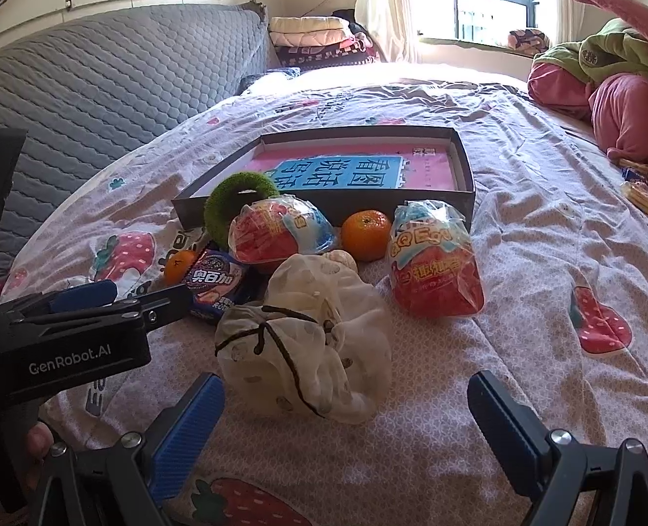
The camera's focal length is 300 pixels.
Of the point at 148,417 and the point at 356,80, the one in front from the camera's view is the point at 148,417.
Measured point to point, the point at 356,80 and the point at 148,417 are 1071 mm apart.
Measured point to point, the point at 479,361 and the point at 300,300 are 100 mm apart.
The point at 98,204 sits 419 mm from the camera.
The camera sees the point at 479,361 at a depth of 139 mm.
